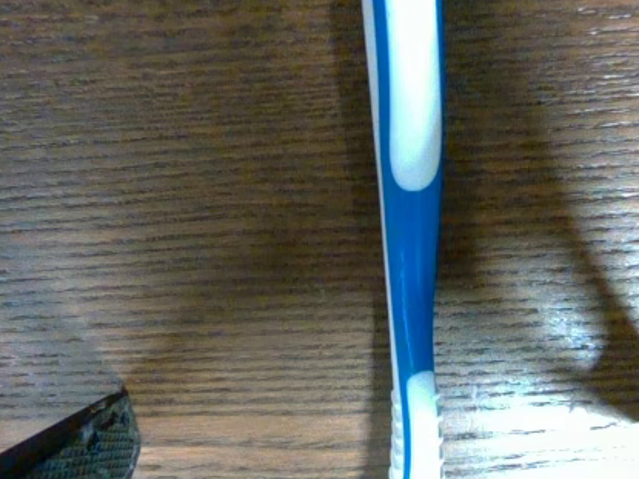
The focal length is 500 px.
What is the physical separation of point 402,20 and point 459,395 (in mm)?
69

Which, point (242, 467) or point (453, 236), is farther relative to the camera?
point (242, 467)

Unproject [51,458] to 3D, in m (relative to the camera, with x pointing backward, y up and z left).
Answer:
(-0.076, -0.032, 0.038)

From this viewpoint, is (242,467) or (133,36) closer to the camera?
(133,36)

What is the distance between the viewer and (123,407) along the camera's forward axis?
9.6cm

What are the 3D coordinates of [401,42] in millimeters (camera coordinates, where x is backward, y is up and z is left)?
(-63, 25, -11)

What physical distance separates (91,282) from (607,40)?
93mm

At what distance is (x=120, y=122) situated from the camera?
81mm

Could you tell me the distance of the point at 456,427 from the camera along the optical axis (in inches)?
3.85

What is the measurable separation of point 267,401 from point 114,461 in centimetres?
2.8

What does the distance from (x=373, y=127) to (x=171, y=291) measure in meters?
0.045

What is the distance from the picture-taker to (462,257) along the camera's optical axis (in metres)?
0.085

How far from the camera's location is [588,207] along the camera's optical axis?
80 millimetres

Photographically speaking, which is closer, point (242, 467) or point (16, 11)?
point (16, 11)

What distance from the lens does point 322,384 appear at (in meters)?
0.096

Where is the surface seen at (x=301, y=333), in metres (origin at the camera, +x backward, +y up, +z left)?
(-0.093, -0.017, 0.003)

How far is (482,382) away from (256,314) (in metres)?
0.045

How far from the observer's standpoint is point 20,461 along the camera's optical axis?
73mm

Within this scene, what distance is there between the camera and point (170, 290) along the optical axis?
0.091m

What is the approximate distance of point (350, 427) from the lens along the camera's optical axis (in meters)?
0.100
